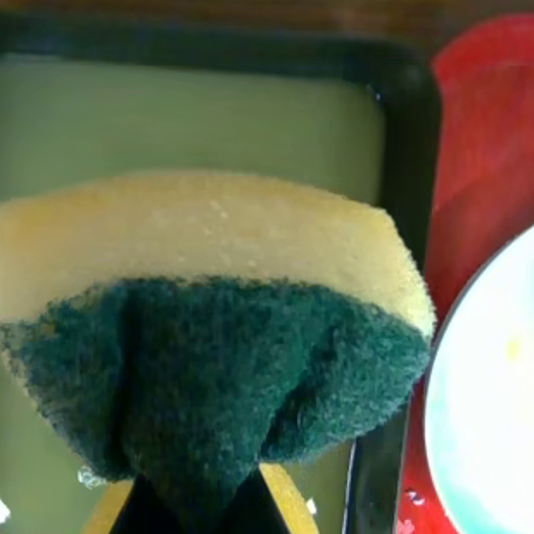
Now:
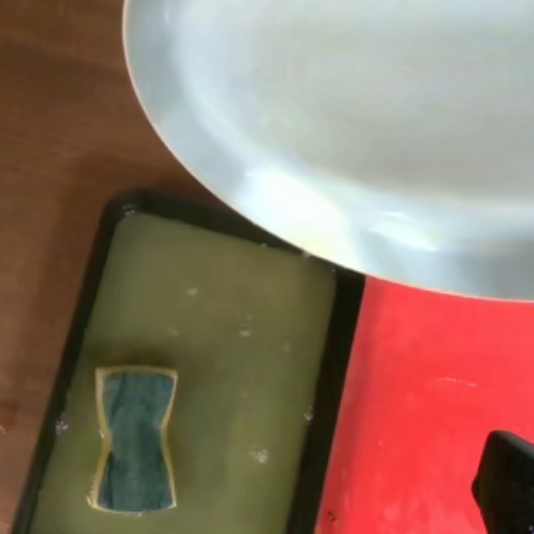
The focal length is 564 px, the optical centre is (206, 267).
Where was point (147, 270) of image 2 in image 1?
[40, 167]
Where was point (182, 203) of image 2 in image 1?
[61, 28]
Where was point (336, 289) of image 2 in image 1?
[385, 124]
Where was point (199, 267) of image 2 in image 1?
[129, 141]
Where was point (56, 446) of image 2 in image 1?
out of view
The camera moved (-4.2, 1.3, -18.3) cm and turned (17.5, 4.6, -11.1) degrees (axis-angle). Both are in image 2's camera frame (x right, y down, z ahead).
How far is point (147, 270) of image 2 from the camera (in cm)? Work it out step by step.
Same point in image 1: (40, 167)
Lens distortion: small
Without the rotation = (40, 167) rotated by (-17.5, -4.6, 11.1) degrees = (-1, 304)
Shift in x = -1 − 147 = -148 px
Pixels from centre = -1 − 206 = -207 px
Depth = (focal length × move right − pixels from centre × move ahead) / shift = (564 × (-4.2) − (-207) × (-18.3)) / (-148) = (-2368.8 − 3788.1) / (-148) = -6156.9 / (-148) = 41.6 cm
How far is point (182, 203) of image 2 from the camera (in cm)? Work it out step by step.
Same point in image 1: (61, 28)
Lens distortion: small
Without the rotation = (61, 28) rotated by (-17.5, -4.6, 11.1) degrees = (56, 184)
Shift in x = 56 − 182 = -126 px
Pixels from centre = 56 − 206 = -150 px
Depth = (focal length × move right − pixels from centre × move ahead) / shift = (564 × (-4.2) − (-150) × (-18.3)) / (-126) = (-2368.8 − 2745) / (-126) = -5113.8 / (-126) = 40.6 cm
